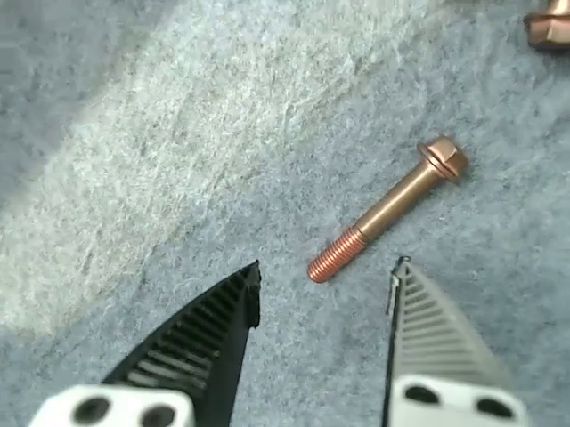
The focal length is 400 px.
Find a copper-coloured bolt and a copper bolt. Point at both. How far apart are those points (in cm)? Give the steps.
Copper-coloured bolt: pixel (547, 26), depth ≈ 12.2 cm
Copper bolt: pixel (442, 162), depth ≈ 13.8 cm
Offset in the image plane ≈ 4.7 cm
Depth offset = 13.8 − 12.2 = 1.6 cm
Distance = √(offset in the image plane² + depth offset²) = √(4.7² + 1.6²) = 5.0 cm
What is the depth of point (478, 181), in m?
0.151
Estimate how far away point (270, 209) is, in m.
0.163
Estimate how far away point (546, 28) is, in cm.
12.2
